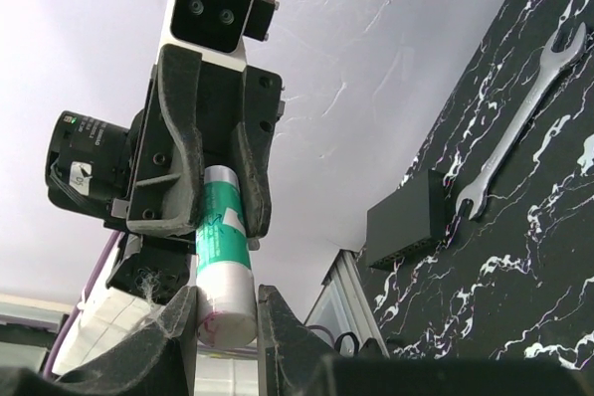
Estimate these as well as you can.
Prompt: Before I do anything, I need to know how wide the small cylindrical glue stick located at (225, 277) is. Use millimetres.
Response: 18 mm wide.

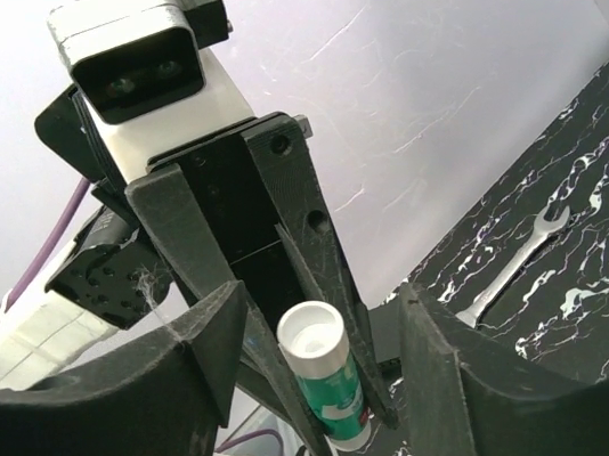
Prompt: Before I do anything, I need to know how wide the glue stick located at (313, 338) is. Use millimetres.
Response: 18 mm wide.

